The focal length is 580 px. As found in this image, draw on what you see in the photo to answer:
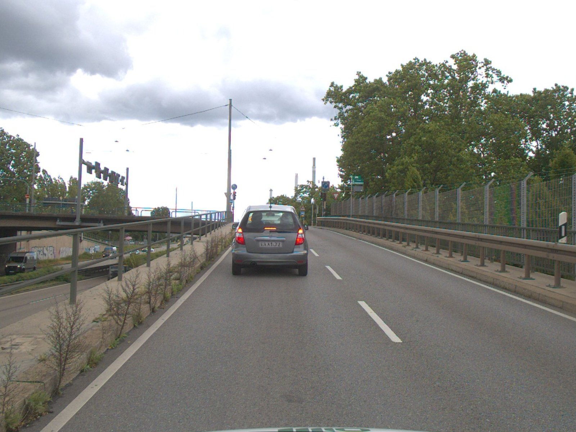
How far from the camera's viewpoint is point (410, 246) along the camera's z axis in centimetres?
2266

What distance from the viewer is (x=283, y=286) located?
1179cm

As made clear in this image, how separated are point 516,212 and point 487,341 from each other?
360 inches

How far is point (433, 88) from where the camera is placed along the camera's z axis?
51.6 meters

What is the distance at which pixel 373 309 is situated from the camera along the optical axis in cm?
919

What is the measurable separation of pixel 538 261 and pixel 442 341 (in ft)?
24.5

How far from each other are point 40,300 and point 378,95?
94.5 ft

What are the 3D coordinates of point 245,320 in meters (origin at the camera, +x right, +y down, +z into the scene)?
(-0.58, 1.39, 8.07)

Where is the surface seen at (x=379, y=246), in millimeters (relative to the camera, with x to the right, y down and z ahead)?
(3848, 1219, 24520)

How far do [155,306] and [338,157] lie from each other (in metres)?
43.2

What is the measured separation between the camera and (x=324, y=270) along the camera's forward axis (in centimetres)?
1496

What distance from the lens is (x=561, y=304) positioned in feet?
31.7

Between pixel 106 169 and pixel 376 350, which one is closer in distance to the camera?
pixel 376 350

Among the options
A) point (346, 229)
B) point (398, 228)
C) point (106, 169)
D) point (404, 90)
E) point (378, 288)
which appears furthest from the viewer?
point (106, 169)

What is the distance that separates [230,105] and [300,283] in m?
48.0

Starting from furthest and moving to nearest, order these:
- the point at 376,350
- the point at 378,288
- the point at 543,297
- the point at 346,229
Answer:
the point at 346,229 > the point at 378,288 > the point at 543,297 > the point at 376,350

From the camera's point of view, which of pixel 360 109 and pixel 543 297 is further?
pixel 360 109

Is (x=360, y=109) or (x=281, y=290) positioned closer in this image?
(x=281, y=290)

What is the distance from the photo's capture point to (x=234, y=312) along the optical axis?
28.8 feet

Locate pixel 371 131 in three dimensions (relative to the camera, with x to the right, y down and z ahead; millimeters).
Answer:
(5953, -5713, 41192)

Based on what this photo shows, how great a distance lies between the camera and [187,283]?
11.5 metres

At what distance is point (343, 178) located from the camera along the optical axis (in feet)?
166

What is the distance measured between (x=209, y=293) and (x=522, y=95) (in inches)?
2654
